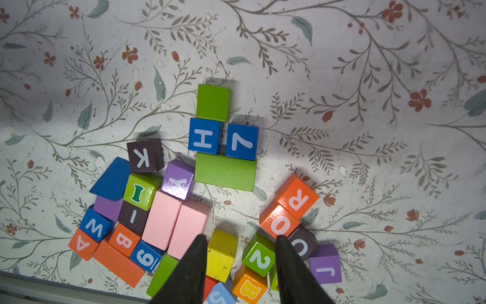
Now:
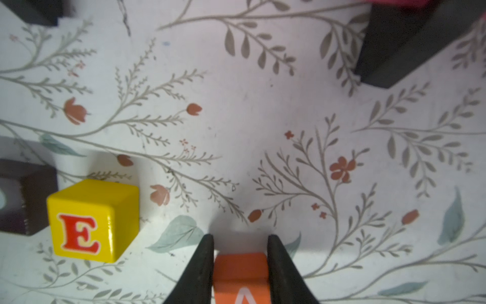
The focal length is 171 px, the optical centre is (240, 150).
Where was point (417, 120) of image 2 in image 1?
out of view
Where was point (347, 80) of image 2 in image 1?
out of view
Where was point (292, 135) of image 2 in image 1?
out of view
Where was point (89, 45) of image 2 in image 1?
out of view
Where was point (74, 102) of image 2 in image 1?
out of view
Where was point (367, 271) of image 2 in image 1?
out of view
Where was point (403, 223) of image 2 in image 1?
out of view
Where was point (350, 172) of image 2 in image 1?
out of view
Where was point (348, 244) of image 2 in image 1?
out of view
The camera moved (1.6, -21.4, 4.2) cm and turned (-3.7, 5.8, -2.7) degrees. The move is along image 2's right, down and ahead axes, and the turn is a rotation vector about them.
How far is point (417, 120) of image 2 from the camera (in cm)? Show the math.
Same point in image 1: out of view, so can't triangulate
Depth by eye ≈ 8.2 cm
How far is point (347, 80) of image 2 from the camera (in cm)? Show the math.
Same point in image 1: out of view, so can't triangulate
Depth by eye ≈ 7.8 cm
